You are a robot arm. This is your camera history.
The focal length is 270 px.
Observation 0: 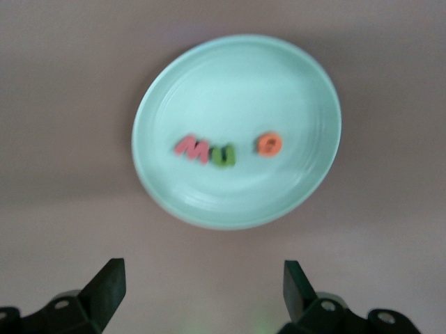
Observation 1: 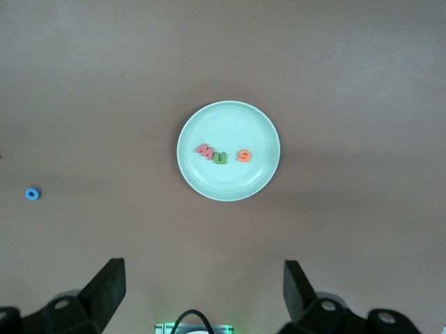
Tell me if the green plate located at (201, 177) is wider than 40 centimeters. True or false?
False
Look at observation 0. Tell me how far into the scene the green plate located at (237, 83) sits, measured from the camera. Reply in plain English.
In camera coordinates, the green plate located at (237, 83) has a depth of 24.5 centimeters.
